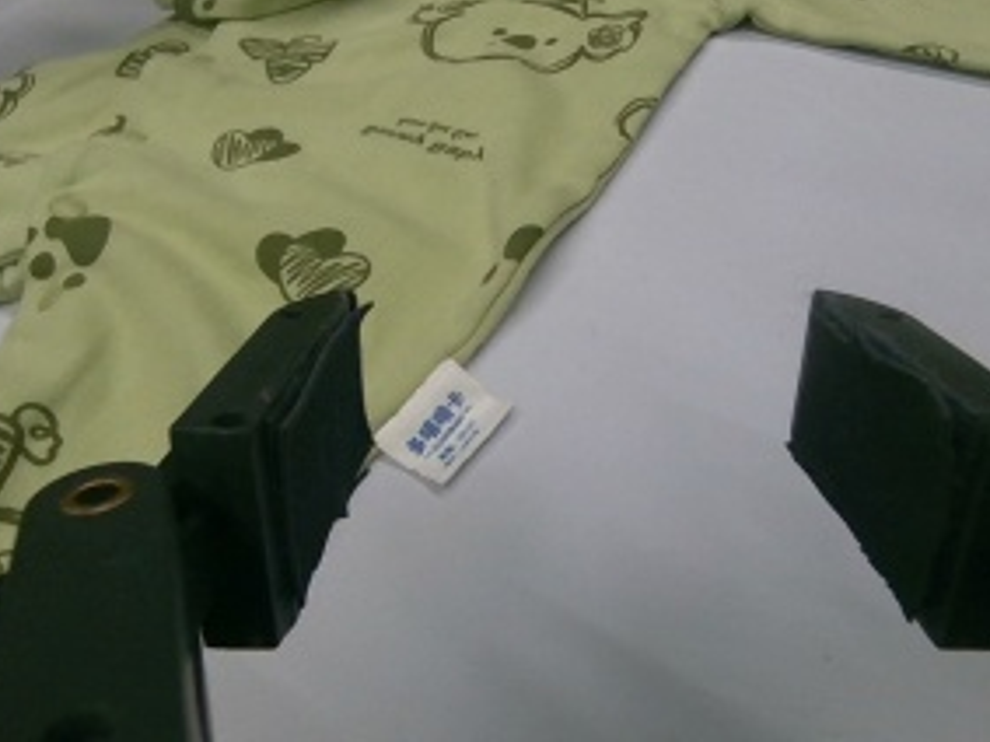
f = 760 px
To pick up the small white label, how wide is it across? Reply in plain English. Measured across, the small white label comes to 0.025 m.
Seen from the camera, which is farther off, the small white label or the onesie? Reply in plain English. Of the small white label and the onesie, the more remote from the camera is the onesie.
Taking depth into account, what's the distance between the onesie at (306, 166) and the small white label at (446, 421)? Reply in plain English. distance from the onesie to the small white label is roughly 0.120 m
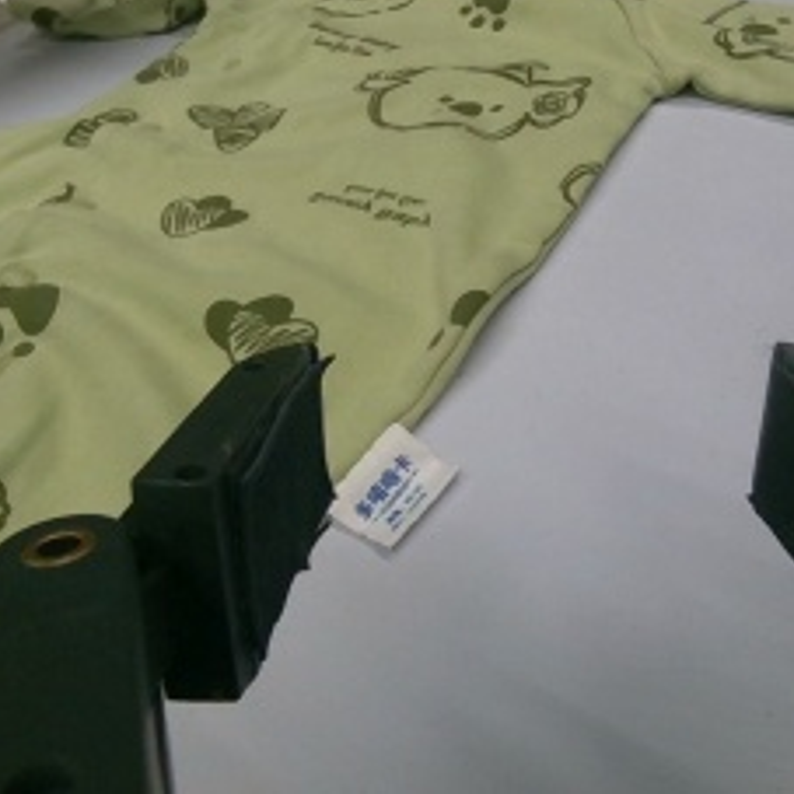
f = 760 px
To pick up the small white care label, how wide is it across? Reply in plain English. Measured across, the small white care label comes to 0.025 m.
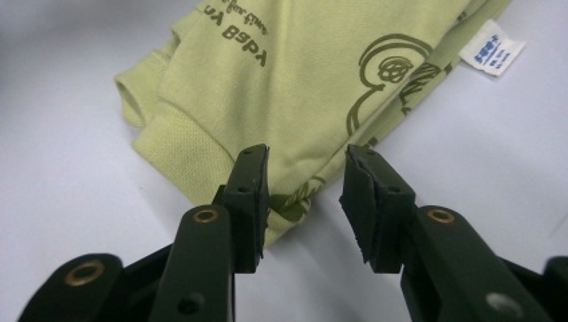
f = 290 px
To pick up the white label, how wide is it across? Reply in plain English. Measured across, the white label comes to 0.020 m.
